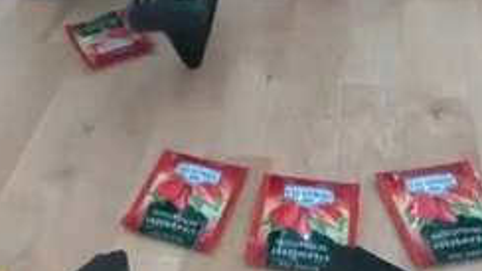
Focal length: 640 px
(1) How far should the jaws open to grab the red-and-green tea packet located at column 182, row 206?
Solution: Around 2.5 inches across.
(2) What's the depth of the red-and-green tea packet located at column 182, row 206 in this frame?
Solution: 17.1 inches.
